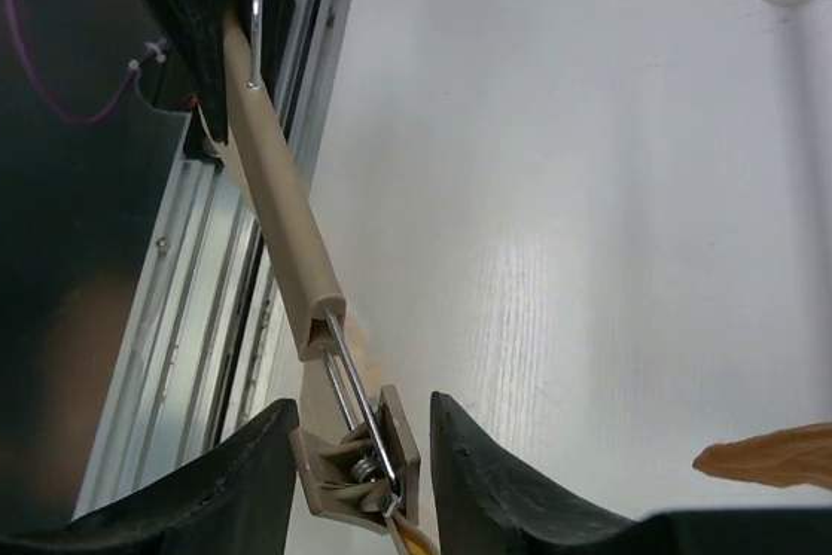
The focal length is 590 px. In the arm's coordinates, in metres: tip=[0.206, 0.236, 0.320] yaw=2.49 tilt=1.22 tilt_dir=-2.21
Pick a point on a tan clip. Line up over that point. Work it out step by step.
Tan clip: at (343, 493)
Spot straight below the gripper: (363, 409)
Error right in the image ≈ -0.004 m
Error up in the image ≈ -0.021 m
Image right, in the arm's axes = (cos(yaw), sin(yaw)) = (cos(2.49), sin(2.49)) = (-0.795, 0.606)
Image up, in the arm's axes = (-sin(yaw), cos(yaw)) = (-0.606, -0.795)
Move = error right · image right + error up · image up = -0.004 · (-0.795, 0.606) + (-0.021) · (-0.606, -0.795) = (0.016, 0.014) m
New position = tip + move = (0.206, 0.236) + (0.016, 0.014) = (0.222, 0.250) m
Length of the move = √(0.016² + 0.014²) = 0.021 m
Lined up before the move (within 0.02 m)? 0.021 ≥ 0.02, so no
